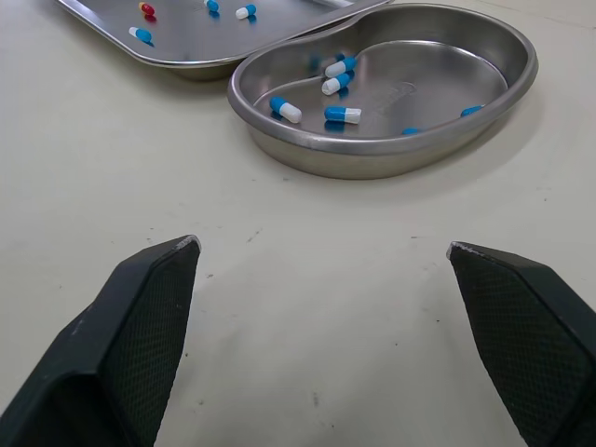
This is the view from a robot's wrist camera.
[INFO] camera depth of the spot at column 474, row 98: 20.2 centimetres
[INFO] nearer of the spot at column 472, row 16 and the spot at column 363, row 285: The spot at column 363, row 285
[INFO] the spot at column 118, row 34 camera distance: 22.1 centimetres
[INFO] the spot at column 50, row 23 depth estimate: 29.9 centimetres
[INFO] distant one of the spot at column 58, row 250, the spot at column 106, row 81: The spot at column 106, row 81
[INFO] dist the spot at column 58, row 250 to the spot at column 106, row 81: 13.6 centimetres
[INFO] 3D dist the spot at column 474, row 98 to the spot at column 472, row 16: 6.4 centimetres
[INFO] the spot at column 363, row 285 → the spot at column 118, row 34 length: 21.4 centimetres
